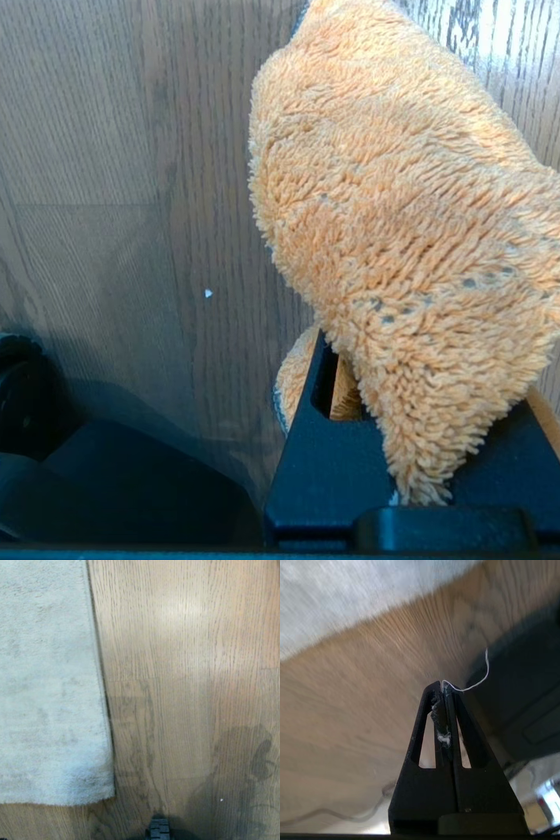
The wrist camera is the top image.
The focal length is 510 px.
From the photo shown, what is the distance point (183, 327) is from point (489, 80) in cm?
33.3

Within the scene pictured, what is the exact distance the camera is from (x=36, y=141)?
43.4cm

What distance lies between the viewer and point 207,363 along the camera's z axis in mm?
496

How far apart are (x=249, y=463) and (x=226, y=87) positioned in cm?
36.9

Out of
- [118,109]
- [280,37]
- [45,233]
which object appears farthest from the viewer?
[45,233]

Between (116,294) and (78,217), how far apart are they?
74mm

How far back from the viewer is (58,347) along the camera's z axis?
517 millimetres

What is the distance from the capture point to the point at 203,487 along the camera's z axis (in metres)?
0.516

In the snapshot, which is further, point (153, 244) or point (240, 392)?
point (240, 392)

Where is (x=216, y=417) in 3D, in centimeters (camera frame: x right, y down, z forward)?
(-6.2, 13.7, 52.2)

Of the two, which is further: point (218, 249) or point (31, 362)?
point (31, 362)

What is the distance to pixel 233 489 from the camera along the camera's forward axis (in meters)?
0.543

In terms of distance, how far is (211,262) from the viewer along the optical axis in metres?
0.452

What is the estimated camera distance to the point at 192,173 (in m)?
0.422

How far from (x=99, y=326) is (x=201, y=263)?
4.84 inches

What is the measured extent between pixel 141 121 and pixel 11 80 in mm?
100

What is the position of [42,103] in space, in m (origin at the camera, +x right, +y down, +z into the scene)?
(-0.181, -0.137, 0.420)

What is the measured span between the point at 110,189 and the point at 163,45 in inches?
4.87

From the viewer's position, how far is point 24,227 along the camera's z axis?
1.538ft

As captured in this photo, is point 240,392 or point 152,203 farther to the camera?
point 240,392

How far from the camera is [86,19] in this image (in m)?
0.388

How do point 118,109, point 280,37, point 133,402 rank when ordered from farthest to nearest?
point 133,402 → point 118,109 → point 280,37

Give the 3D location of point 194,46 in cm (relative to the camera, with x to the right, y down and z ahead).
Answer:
(-6.1, -17.1, 38.2)
